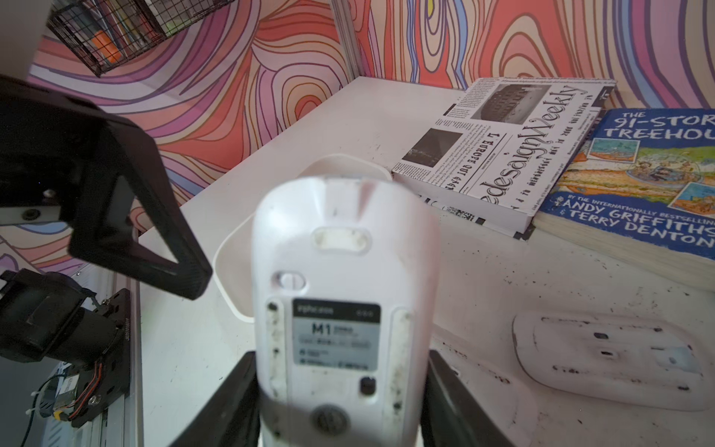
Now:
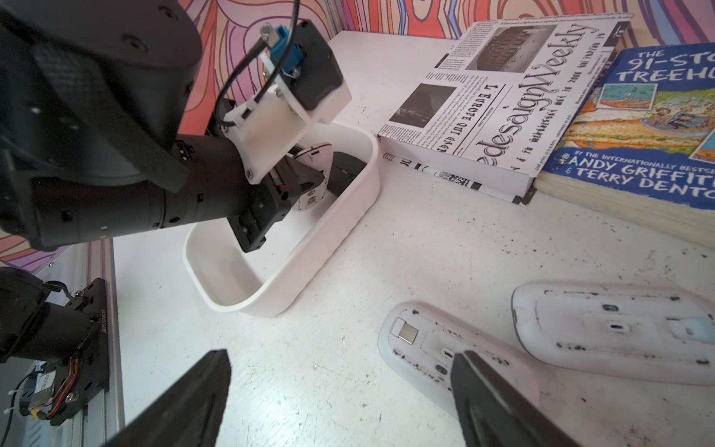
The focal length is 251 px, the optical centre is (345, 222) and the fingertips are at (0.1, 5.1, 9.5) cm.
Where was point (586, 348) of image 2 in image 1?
[579, 371]
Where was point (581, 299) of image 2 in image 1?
[575, 327]
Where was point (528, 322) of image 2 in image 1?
[527, 346]
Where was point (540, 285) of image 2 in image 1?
[538, 313]
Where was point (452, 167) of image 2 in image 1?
[459, 203]
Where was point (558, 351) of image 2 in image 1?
[554, 373]
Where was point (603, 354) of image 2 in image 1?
[595, 378]
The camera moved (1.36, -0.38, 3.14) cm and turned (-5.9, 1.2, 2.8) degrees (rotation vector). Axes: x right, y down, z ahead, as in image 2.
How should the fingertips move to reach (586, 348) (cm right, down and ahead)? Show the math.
Same point in image 1: (579, 371)
Lens distortion: small, but non-square pixels can throw off triangulation
Depth by eye ≈ 16.7 cm
Right of the camera ≈ 16.1 cm
Down from the camera ≈ 7.8 cm
Offset = (right, down, depth) - fingertips = (16.1, 7.8, 16.7) - (0.1, 5.1, 9.5) = (16.0, 2.7, 7.2) cm
Is that point where the fingertips would close? no
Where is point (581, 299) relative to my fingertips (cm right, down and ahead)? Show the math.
Same point in image 1: (575, 327)
Lens distortion: small
Corrected for the turn = (575, 327) rotated by (5.9, -1.2, -2.8) degrees = (562, 286)
Disparity in x = 562 - 581 = -19 px
Pixels from centre = 562 - 345 = 217 px
Depth = (focal length × move right - pixels from centre × move ahead) / disparity = (251 × 1.36 - 217 × 3.14) / (-19) = (341.36 - 681.38) / (-19) = -340.02 / (-19) = 17.9 cm
Right of the camera ≈ 16.9 cm
Down from the camera ≈ 5.1 cm
Offset = (right, down, depth) - fingertips = (16.9, 5.1, 17.9) - (0.1, 5.1, 9.5) = (16.8, 0.0, 8.4) cm
Is that point where the fingertips would close? no
